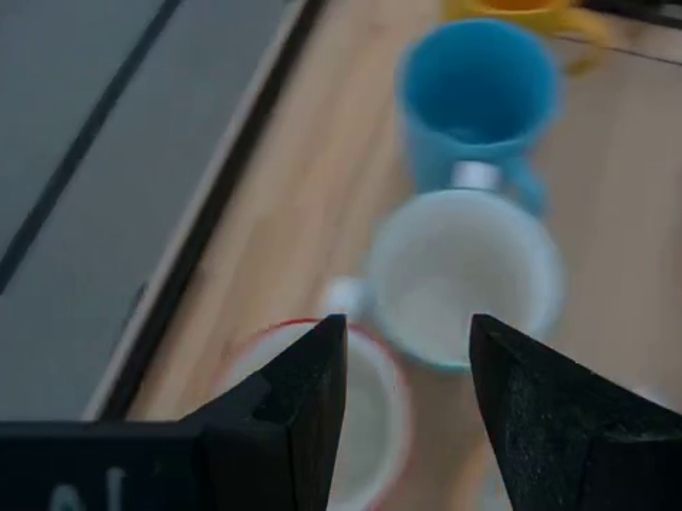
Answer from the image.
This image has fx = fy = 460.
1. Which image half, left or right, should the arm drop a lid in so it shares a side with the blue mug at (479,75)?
Right
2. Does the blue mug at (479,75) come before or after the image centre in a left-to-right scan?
After
